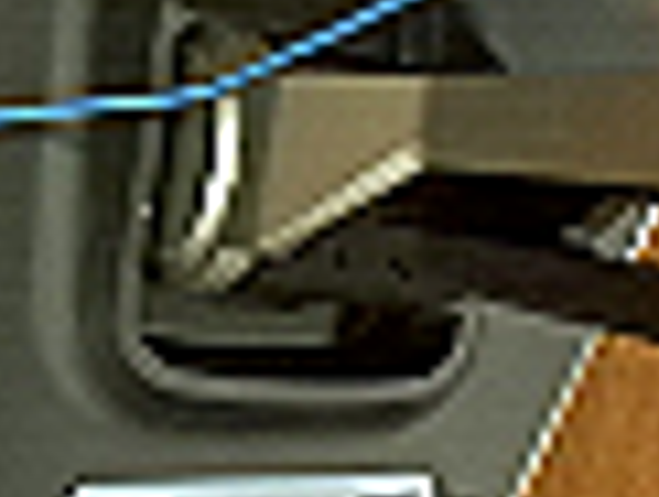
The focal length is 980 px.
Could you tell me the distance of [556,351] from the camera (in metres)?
0.642

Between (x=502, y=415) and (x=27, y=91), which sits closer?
(x=27, y=91)

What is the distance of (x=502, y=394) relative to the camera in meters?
0.618

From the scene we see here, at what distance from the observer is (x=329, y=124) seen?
365 millimetres

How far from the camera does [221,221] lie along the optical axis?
40.3cm

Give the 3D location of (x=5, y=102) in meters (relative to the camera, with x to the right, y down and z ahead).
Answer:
(-0.144, -0.065, 0.426)

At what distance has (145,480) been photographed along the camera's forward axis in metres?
0.472

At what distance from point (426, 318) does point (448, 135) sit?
0.252m

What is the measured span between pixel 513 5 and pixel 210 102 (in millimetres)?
283

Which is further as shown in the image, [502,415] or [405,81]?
[502,415]

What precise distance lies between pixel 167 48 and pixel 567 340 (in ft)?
1.132

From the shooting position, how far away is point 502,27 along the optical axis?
2.010 ft

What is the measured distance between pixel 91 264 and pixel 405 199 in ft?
0.516

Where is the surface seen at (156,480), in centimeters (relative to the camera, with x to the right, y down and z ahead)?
(-8.4, 11.2, 47.6)

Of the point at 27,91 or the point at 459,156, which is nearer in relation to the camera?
the point at 459,156

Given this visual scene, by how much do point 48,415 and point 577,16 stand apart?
16.75 inches

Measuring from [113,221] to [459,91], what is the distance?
0.186 meters

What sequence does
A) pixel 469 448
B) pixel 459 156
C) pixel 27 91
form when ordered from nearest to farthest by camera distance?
pixel 459 156 → pixel 27 91 → pixel 469 448

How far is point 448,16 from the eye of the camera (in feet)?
1.924

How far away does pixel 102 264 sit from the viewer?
1.442 feet

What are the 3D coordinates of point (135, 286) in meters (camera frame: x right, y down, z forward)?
(-0.088, 0.017, 0.438)

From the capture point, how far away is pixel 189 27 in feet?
1.438

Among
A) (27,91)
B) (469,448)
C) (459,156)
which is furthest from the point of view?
(469,448)
